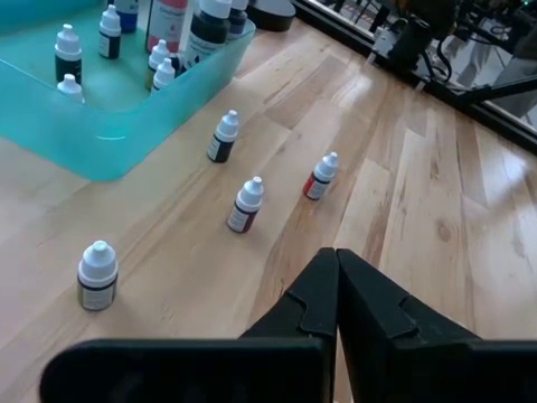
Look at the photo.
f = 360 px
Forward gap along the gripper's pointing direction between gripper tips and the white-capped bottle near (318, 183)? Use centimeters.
22.2 centimeters
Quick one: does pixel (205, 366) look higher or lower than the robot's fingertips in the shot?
lower
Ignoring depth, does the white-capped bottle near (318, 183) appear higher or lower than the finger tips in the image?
higher
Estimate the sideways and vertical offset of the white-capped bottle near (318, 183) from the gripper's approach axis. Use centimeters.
left: 0.1 centimeters / down: 3.9 centimeters
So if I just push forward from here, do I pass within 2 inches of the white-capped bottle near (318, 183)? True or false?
true
